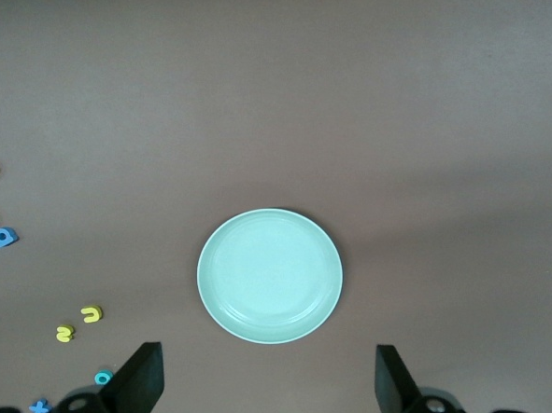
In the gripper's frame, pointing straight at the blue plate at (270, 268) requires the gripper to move down.
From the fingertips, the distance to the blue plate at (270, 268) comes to 35.0 centimetres.
